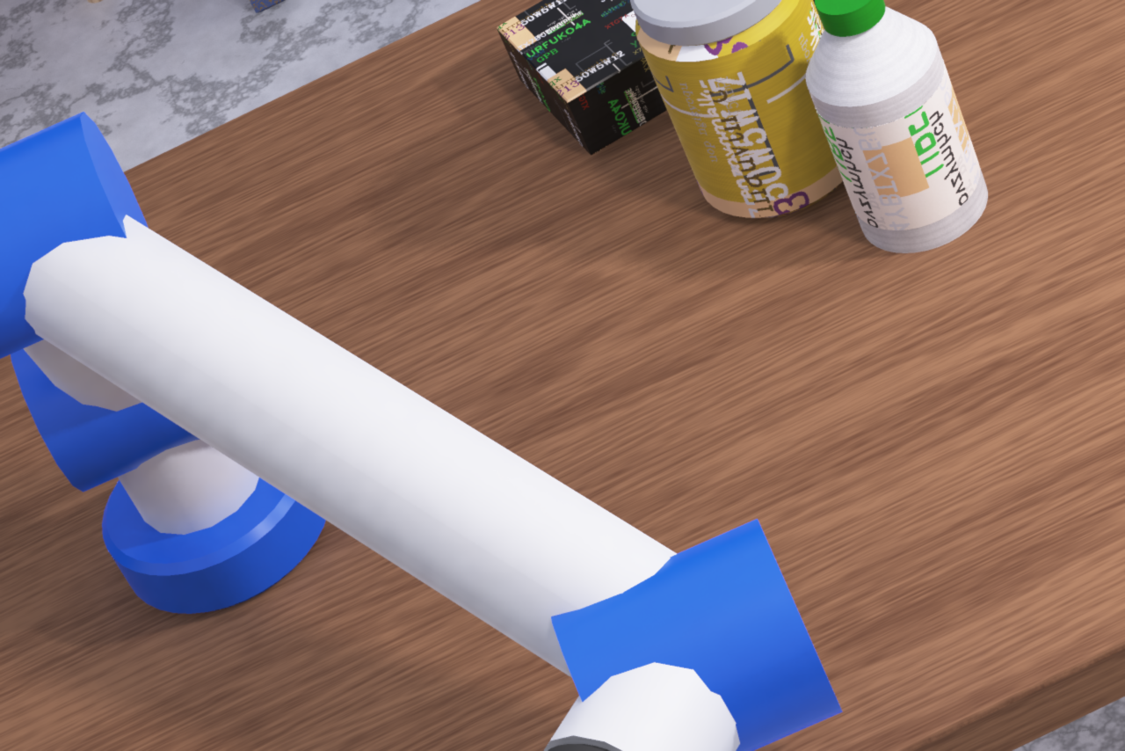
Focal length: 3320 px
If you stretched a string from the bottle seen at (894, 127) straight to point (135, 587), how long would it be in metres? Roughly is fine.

approx. 0.4 m

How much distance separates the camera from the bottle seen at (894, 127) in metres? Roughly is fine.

approx. 1.5 m

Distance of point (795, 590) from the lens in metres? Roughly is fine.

approx. 1.4 m

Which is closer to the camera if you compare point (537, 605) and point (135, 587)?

point (537, 605)

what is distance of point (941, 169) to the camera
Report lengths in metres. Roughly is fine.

approx. 1.6 m

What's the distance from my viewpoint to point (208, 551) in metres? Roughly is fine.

approx. 1.5 m

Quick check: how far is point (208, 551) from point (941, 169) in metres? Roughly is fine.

approx. 0.4 m

